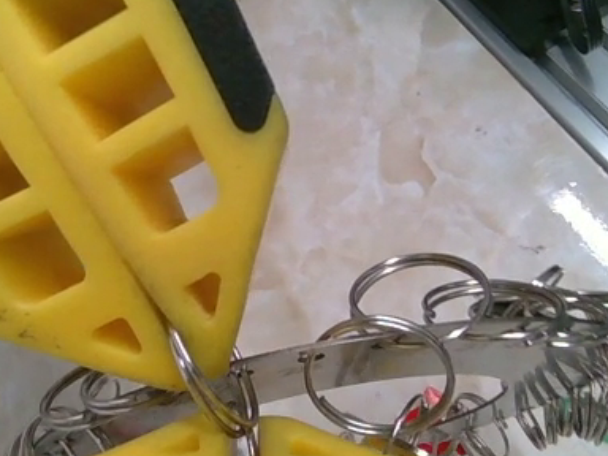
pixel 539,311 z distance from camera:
13.6 centimeters
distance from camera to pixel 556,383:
14.3 centimeters
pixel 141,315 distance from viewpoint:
7.6 centimeters
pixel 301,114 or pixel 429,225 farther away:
pixel 301,114
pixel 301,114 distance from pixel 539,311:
25.8 centimeters
